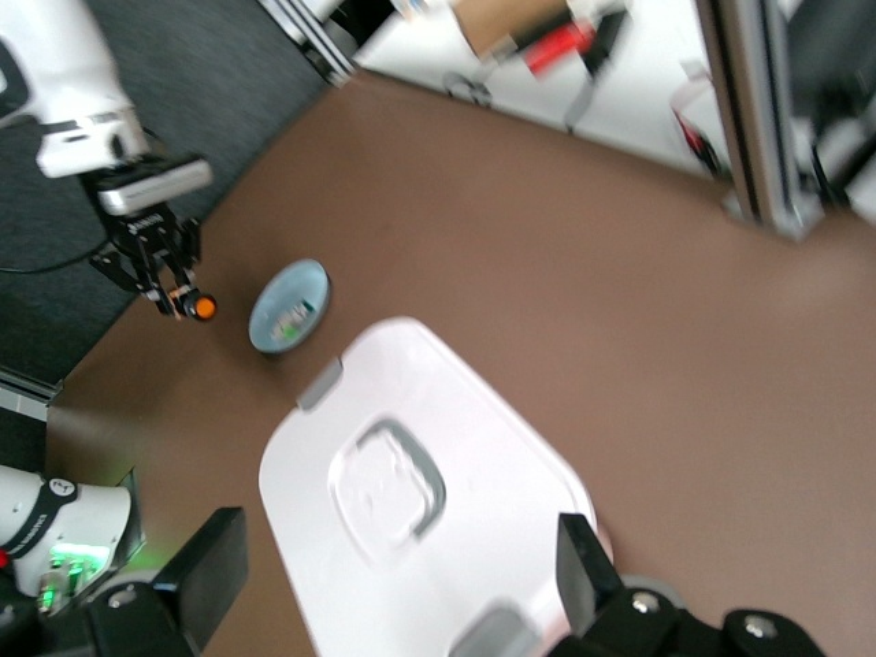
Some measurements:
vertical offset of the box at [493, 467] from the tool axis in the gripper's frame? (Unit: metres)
0.070 meters down

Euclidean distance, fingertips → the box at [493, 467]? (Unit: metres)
0.244 meters

